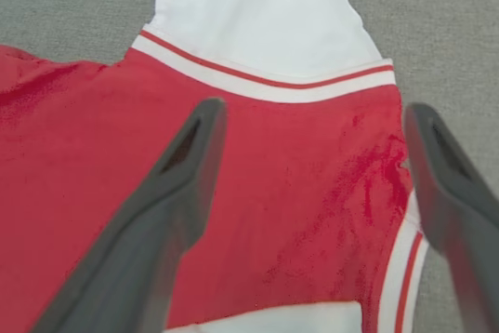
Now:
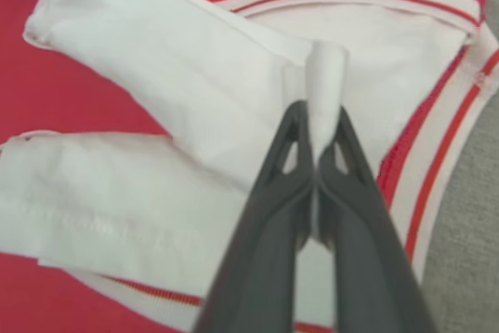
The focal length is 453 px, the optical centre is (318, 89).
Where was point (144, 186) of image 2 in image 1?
out of view
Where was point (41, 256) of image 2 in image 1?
out of view
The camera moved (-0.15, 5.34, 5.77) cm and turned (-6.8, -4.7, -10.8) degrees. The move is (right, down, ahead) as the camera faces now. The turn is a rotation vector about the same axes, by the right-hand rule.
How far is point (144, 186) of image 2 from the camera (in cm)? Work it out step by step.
Match in image 1: out of view, so can't triangulate
Depth ≈ 14.3 cm
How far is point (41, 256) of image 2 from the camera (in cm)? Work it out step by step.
Match in image 1: out of view, so can't triangulate
Depth ≈ 13.6 cm
